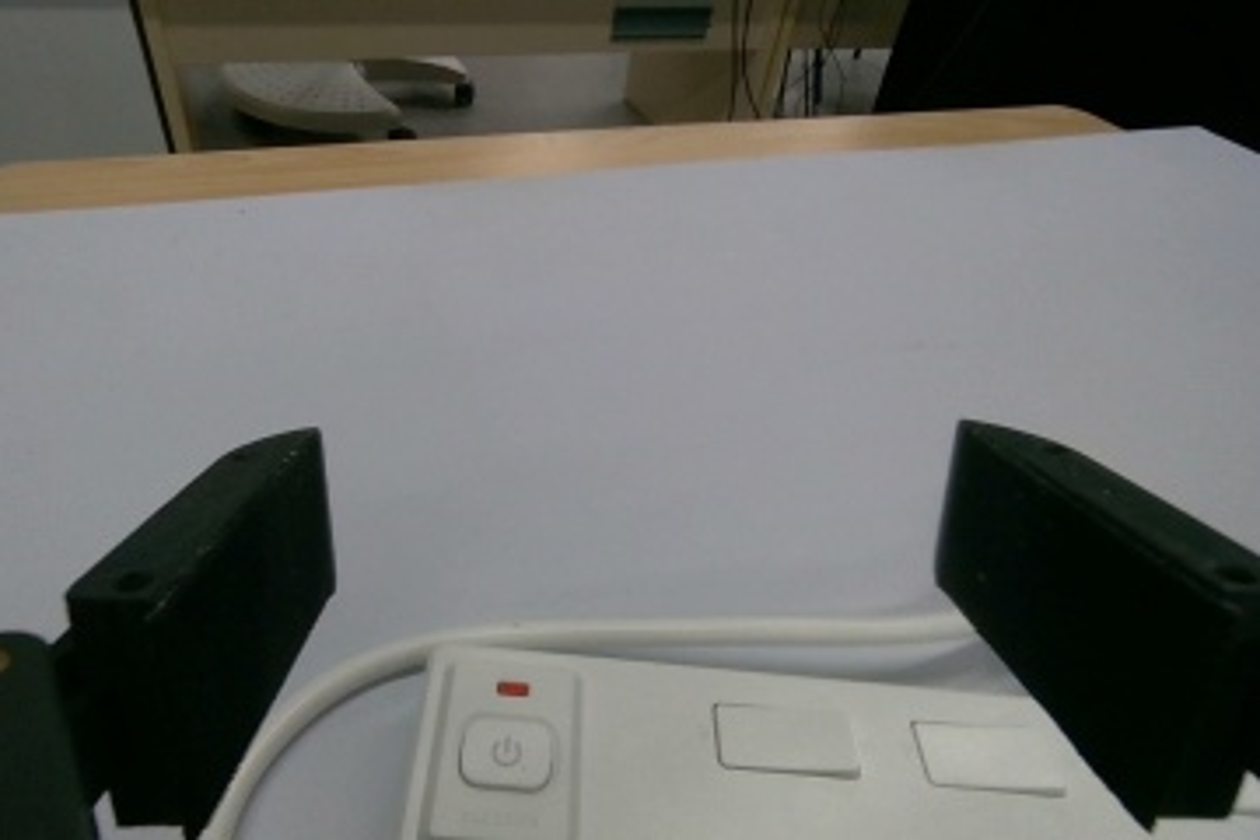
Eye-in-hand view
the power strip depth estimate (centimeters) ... 15
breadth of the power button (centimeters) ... 2
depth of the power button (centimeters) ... 15
